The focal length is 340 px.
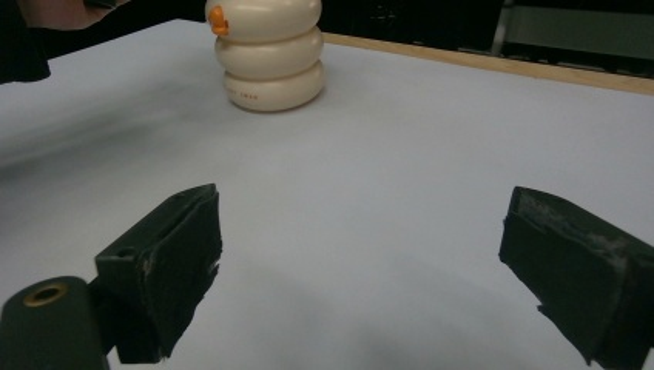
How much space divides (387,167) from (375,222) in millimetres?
57

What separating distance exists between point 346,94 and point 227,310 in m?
0.245

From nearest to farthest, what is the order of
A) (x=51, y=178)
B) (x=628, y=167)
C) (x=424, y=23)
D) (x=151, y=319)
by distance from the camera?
1. (x=151, y=319)
2. (x=628, y=167)
3. (x=51, y=178)
4. (x=424, y=23)

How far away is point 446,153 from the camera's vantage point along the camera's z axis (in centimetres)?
25.8

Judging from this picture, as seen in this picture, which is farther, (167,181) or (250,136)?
(250,136)

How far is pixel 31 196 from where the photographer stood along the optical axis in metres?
0.247

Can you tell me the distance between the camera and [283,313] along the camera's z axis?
16.6cm

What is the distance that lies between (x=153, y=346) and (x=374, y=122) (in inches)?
10.29

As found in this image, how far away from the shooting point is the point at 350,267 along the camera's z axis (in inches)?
7.26

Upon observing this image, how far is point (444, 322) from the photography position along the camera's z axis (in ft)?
0.517

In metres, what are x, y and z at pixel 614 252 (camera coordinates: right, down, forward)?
(0.054, 0.013, 0.062)

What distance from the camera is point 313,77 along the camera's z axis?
0.320 meters

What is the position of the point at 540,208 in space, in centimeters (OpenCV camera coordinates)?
(5.0, 0.6, 7.9)

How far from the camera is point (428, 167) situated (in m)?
0.246

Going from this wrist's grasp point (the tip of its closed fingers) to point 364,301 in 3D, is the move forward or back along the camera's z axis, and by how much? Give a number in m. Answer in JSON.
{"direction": "forward", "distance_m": 0.056}

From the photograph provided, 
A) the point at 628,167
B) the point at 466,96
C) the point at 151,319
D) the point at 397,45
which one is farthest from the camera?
the point at 397,45

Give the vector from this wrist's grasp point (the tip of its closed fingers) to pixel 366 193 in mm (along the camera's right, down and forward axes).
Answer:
(18, 0, 117)

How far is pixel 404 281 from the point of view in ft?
0.577

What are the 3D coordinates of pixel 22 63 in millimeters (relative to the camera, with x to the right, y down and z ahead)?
(-192, -76, 210)

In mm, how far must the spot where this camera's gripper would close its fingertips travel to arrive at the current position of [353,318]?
77

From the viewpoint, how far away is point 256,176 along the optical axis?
25.0 centimetres

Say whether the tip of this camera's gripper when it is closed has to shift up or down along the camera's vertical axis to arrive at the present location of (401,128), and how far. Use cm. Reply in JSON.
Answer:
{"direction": "up", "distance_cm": 5.4}

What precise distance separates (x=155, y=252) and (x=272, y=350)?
11.1cm

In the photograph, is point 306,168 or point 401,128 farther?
point 401,128

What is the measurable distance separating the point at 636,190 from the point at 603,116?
100 mm

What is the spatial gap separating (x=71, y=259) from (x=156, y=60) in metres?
0.341

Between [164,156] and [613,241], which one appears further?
[164,156]
